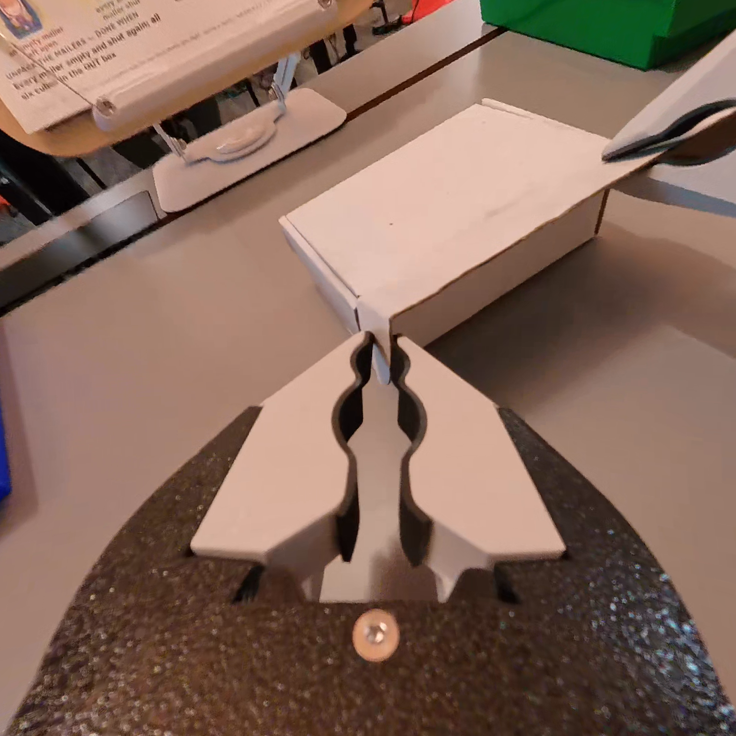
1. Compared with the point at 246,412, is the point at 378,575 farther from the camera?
Yes.
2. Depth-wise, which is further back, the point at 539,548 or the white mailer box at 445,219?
The white mailer box at 445,219.
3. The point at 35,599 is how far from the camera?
7.6 in.
